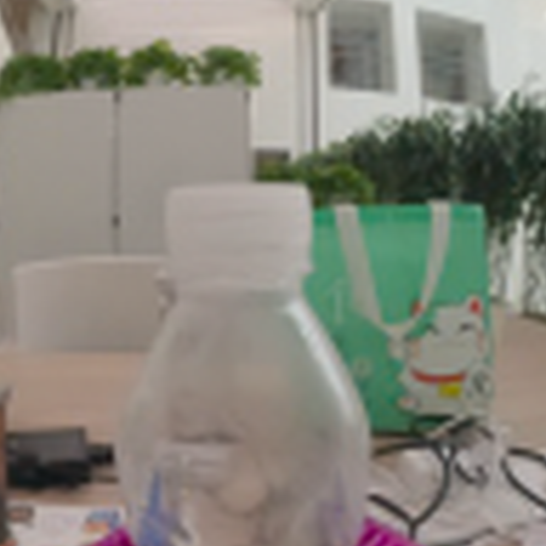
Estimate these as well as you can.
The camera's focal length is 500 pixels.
Please report the distance between the lens and the green bag near [406, 298]. [m] Roughly is fine. Answer in JSON.
=> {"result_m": 0.52}
Which is farther out, the spot at [463, 395] or the spot at [520, 543]? Answer in JSON.
=> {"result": "spot at [463, 395]"}
How much is the distance from the spot at [463, 395] to the green bag near [406, 298]? [m] Roughly is fine. Answer in JSON.
=> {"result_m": 0.13}
From the camera's point of view, which is nearer: the spot at [457, 338] or the spot at [207, 82]? Answer in JSON.
=> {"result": "spot at [457, 338]"}
the camera and the spot at [8, 88] less than 2 meters apart? Answer in JSON.
=> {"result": false}
What depth does the camera see the spot at [287, 76] at? [m] Roughly is fine. Answer in JSON.
=> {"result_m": 7.09}
How far off is the spot at [82, 344] from whoever took this picture? [m] Roughly is fine. Answer in JSON.
=> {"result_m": 0.90}
I'm wondering how far the spot at [82, 344] is from the spot at [520, 543]. [m] Roughly is fine. Answer in JSON.
=> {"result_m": 0.82}
